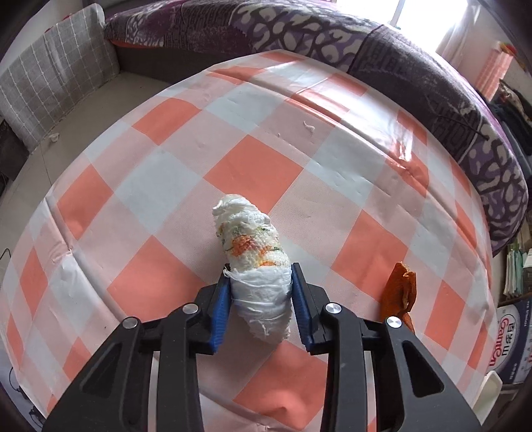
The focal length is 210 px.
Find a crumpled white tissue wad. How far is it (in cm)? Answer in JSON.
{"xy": [254, 253], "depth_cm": 10.1}
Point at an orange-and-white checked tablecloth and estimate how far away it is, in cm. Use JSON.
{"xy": [253, 169], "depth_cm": 15.3}
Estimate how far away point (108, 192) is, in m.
0.137
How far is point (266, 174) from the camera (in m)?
0.152
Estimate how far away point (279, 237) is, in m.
0.136
